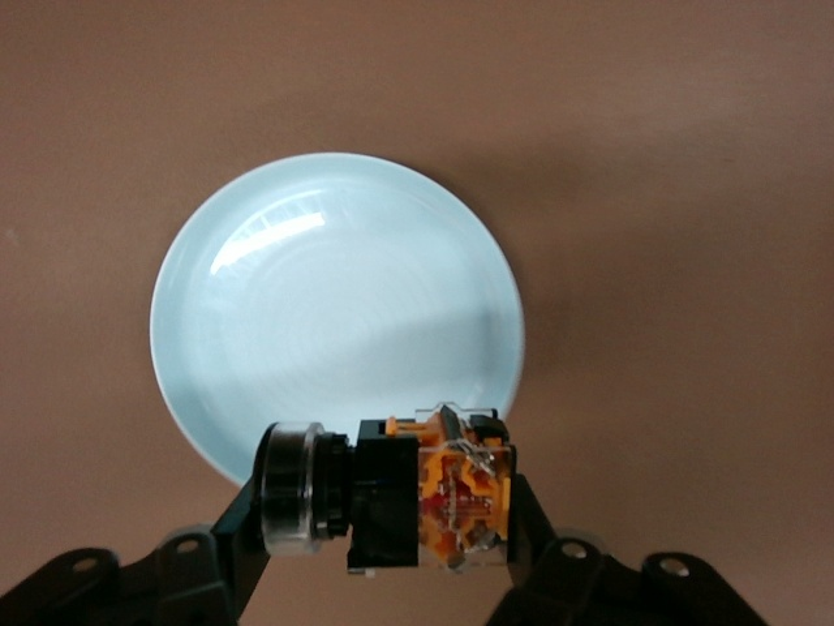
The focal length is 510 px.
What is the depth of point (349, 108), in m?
0.25
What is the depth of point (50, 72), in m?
0.24
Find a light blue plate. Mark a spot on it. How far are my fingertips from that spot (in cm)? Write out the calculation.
Where the fingertips would meet: at (389, 509), depth ≈ 16.4 cm
Light blue plate: at (331, 292), depth ≈ 26.4 cm
Ahead = object depth − fingertip depth = 26.4 − 16.4 = 10.0 cm
Right of the fingertips ≈ -3.6 cm
Down from the fingertips ≈ -7.6 cm
Straight-line distance = √(ahead² + right² + down²) = √(10.0² + (-3.6)² + (-7.6)²) = 13.1 cm
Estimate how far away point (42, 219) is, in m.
0.25
